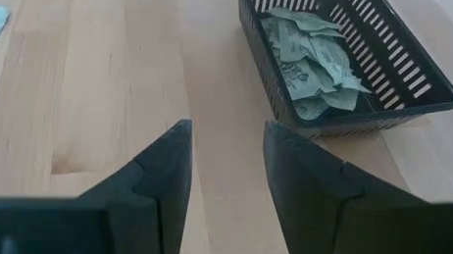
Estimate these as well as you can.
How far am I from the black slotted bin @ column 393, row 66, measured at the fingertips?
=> about 0.187 metres
